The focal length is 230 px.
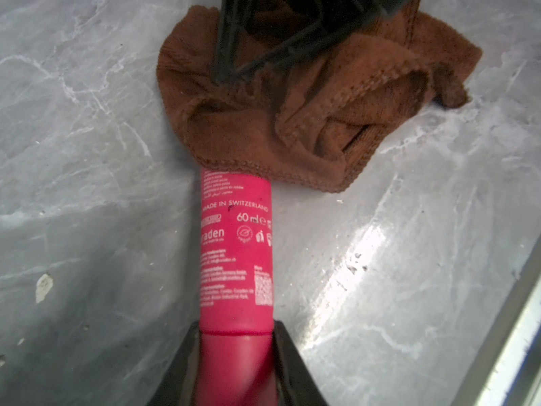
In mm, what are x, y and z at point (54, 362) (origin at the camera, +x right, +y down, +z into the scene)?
(-108, 75, 100)

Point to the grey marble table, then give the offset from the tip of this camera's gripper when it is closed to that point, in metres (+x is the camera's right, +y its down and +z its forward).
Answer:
[32, 176], offset (-0.128, -0.065, 0.022)

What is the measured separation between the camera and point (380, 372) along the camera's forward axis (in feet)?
0.39

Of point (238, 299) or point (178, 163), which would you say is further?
point (178, 163)

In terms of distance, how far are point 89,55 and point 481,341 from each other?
27.7 centimetres

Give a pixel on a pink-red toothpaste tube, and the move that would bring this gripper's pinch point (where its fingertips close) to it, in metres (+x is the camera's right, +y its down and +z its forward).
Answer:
(235, 246), offset (-0.003, -0.034, -0.004)

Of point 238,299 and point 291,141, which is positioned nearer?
point 238,299

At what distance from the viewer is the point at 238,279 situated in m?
0.09

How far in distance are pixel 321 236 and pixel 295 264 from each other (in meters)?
0.02

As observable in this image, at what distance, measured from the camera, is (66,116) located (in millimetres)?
127

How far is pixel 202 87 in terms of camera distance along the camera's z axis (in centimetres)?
12.4

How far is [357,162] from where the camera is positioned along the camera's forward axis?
12.5 centimetres

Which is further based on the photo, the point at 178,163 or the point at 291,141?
the point at 178,163

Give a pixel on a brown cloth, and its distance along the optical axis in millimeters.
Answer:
(296, 122), 109 millimeters

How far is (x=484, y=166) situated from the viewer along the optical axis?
0.502ft

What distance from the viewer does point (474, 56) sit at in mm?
157

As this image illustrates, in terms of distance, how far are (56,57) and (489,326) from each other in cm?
29.5

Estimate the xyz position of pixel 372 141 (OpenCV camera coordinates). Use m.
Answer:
(0.053, -0.030, 0.128)

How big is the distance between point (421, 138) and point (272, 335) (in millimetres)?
140

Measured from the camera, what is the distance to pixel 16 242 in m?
0.11
